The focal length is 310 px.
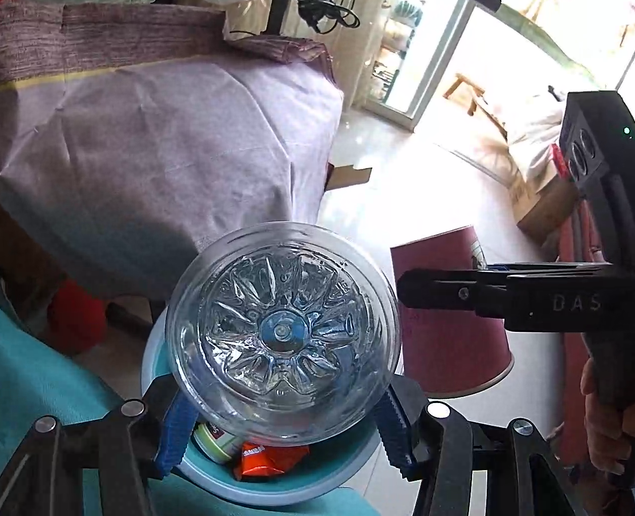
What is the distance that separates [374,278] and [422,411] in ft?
0.141

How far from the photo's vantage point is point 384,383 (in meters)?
0.086

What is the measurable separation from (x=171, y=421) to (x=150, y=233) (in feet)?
0.845

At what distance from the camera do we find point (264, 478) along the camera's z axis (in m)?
0.233

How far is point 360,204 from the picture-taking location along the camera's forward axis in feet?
3.528

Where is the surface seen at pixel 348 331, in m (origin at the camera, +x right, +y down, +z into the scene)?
(0.010, 0.022, 0.090)

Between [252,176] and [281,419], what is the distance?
0.299 m

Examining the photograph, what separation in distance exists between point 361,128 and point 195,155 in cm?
125.2

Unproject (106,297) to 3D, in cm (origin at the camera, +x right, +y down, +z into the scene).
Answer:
(-35.2, 6.4, 42.8)

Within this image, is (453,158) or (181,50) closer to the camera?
(181,50)

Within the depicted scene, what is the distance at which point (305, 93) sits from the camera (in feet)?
1.528

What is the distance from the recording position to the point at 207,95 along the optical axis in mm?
352

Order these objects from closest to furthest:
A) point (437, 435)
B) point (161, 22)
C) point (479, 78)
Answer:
point (437, 435), point (161, 22), point (479, 78)

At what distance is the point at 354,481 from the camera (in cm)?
57.4

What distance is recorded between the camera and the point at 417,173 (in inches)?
51.48

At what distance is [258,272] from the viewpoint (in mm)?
91

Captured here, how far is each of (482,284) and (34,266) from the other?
0.713 m

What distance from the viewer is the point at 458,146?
5.322 feet

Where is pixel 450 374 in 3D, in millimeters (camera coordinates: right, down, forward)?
(71, 59, 143)

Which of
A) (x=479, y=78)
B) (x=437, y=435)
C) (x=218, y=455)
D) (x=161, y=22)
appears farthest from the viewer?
(x=479, y=78)

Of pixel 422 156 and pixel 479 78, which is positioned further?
pixel 479 78

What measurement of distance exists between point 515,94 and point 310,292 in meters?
2.187
